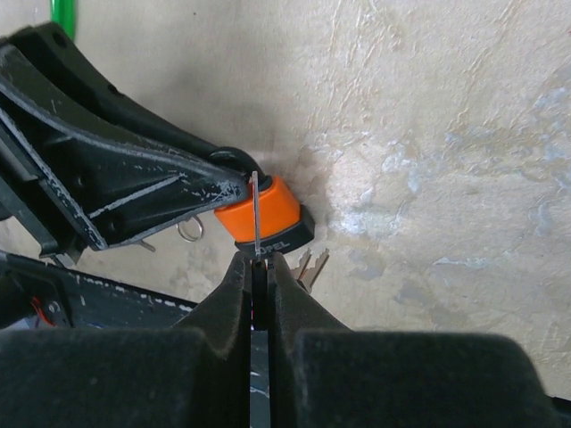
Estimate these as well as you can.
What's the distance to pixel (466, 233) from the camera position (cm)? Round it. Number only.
19
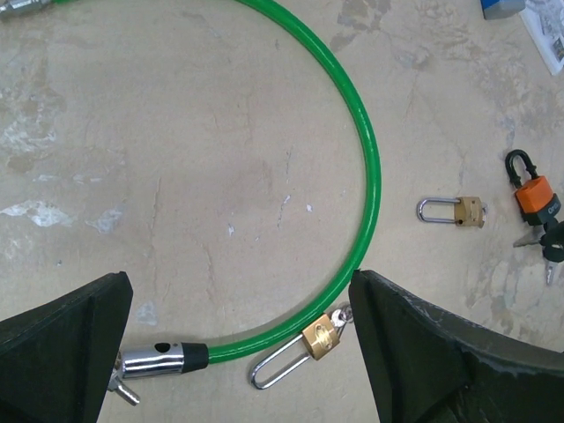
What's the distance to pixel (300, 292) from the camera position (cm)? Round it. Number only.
31
